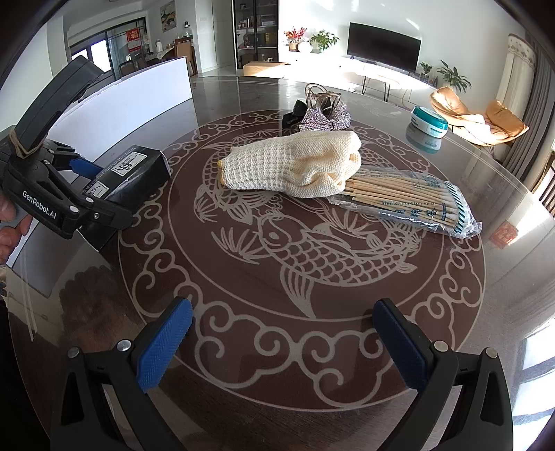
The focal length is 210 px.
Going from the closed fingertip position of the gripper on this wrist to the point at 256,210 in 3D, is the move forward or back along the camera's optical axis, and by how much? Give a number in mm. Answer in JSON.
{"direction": "forward", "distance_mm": 34}

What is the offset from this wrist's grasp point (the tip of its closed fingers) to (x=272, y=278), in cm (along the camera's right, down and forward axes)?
(-0.6, -1.2, 0.2)

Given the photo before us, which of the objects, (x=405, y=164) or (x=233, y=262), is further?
(x=405, y=164)

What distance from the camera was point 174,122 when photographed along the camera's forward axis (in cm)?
28.1

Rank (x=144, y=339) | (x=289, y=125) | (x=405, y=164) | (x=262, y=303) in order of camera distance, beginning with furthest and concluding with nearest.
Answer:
(x=289, y=125)
(x=405, y=164)
(x=262, y=303)
(x=144, y=339)

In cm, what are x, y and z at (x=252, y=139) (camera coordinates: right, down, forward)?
(-3.3, -11.5, 22.9)

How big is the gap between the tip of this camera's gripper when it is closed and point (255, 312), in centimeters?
2.1

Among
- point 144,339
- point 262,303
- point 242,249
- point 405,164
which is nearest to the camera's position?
point 144,339

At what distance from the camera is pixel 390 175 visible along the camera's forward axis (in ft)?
0.525

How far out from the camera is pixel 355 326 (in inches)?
4.41

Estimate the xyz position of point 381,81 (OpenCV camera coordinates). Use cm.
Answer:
(115.2, -179.6, 174.1)

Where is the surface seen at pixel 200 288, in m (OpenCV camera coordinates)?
(-0.051, 0.031, 0.126)

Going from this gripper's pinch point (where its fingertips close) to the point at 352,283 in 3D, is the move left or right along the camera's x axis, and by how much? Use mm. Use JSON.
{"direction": "right", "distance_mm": 44}

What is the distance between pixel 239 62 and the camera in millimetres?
2573

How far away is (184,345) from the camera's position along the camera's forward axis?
104 mm

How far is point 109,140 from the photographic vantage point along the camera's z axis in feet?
0.785

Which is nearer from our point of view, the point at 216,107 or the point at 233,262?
the point at 233,262

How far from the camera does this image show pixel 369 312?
0.383 feet

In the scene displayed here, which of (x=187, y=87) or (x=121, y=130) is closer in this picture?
(x=121, y=130)

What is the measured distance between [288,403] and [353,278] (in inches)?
3.38

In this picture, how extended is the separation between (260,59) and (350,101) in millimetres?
3280

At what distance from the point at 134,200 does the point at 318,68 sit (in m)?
2.956

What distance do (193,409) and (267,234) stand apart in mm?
125

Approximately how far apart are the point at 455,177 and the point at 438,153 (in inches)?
2.21

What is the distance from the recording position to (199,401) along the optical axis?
0.085 meters

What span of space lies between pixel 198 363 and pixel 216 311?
0.112 ft

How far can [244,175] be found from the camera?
0.517 feet
